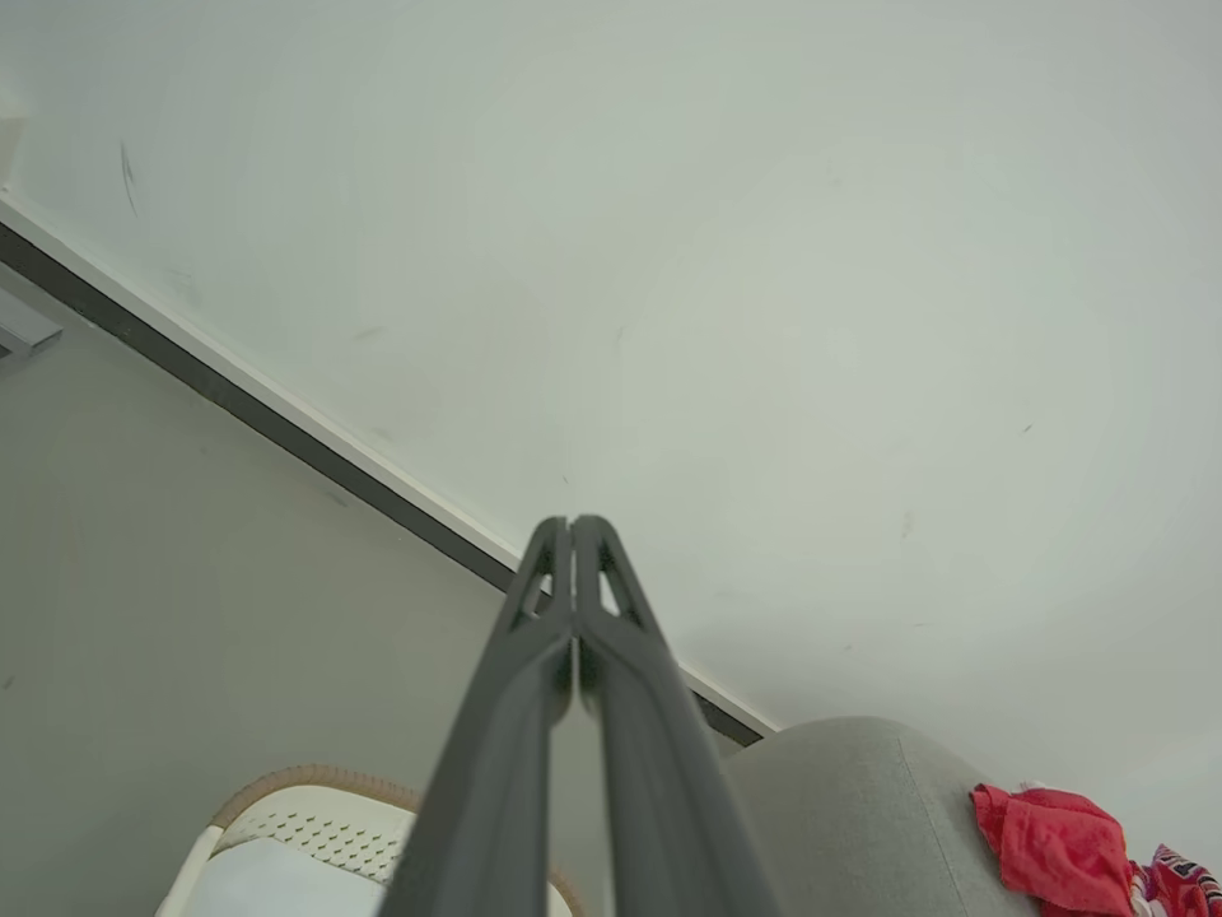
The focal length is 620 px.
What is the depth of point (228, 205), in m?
0.583
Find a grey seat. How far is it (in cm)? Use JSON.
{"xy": [853, 787], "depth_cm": 58.1}
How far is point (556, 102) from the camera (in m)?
0.521
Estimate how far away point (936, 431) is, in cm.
66.8
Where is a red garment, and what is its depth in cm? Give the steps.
Pixel: (1050, 832)
Endpoints: (994, 850), (1124, 850)
Span in pixels = 1124 - 994 = 130 px
True span ~ 9.7 cm
Depth = focal length * true span / span in pixels = 620 * 9.7 / 130 = 46.3 cm
